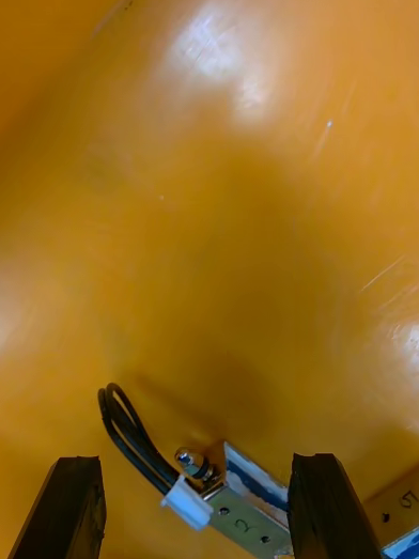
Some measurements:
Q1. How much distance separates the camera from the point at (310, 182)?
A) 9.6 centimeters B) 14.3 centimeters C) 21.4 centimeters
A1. A) 9.6 centimeters

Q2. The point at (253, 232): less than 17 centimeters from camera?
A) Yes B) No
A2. A) Yes

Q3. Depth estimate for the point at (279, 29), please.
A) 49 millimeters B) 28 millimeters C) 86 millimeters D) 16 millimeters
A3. C) 86 millimeters

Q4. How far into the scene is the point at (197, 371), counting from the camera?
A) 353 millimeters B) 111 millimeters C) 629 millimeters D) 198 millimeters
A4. B) 111 millimeters

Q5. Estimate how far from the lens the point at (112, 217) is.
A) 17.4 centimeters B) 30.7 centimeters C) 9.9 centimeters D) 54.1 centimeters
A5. C) 9.9 centimeters

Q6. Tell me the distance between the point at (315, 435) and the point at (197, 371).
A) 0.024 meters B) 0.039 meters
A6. B) 0.039 meters

